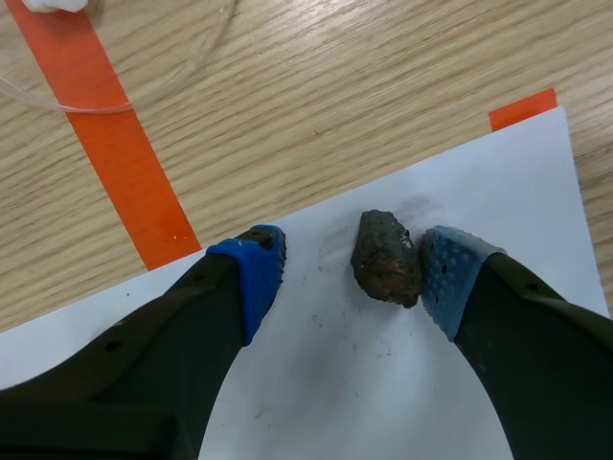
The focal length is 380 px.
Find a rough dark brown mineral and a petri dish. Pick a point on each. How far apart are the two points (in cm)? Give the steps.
Rough dark brown mineral: pixel (384, 259), depth ≈ 10.3 cm
Petri dish: pixel (158, 42), depth ≈ 11.0 cm
Gap in the image plane ≈ 9.1 cm
Depth gap = 11.0 − 10.3 = 0.7 cm
Total distance = √(gap in the image plane² + depth gap²) = √(9.1² + 0.7²) = 9.1 cm
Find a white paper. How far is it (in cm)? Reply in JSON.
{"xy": [346, 374], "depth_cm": 13.2}
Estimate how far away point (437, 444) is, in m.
0.138
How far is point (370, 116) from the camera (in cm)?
11.3
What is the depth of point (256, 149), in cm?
11.6
